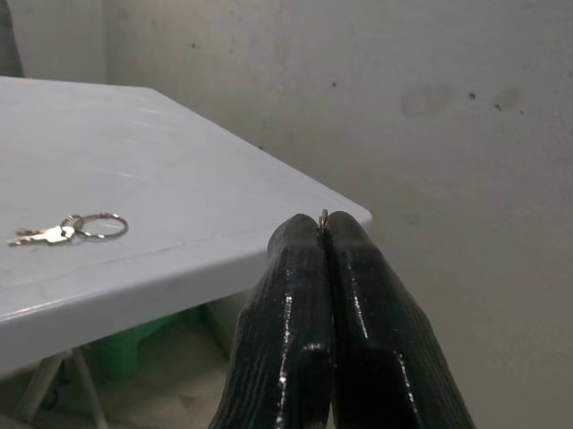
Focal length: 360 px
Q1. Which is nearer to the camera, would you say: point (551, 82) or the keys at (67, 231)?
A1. the keys at (67, 231)

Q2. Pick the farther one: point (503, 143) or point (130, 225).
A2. point (503, 143)

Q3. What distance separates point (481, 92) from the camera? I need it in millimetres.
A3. ~420 millimetres

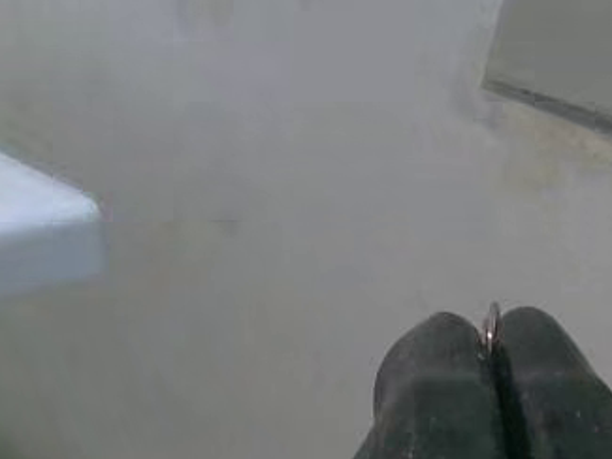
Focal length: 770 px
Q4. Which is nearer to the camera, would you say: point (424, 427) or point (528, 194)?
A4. point (424, 427)

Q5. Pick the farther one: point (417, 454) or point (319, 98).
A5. point (319, 98)

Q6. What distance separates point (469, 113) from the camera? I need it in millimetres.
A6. ~407 millimetres

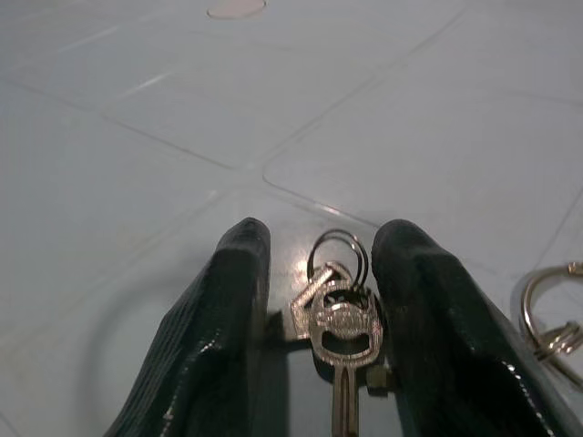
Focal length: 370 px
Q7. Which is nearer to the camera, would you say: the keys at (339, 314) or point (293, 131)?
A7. the keys at (339, 314)

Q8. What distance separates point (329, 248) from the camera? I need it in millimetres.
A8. ~119 millimetres

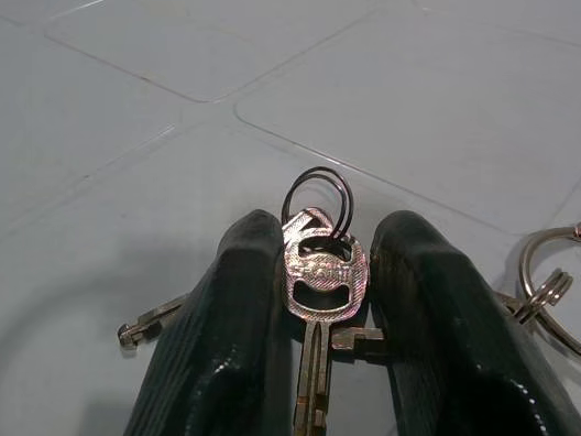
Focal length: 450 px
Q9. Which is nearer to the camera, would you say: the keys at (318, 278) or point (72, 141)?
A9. the keys at (318, 278)

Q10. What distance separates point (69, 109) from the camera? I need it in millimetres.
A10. ~152 millimetres

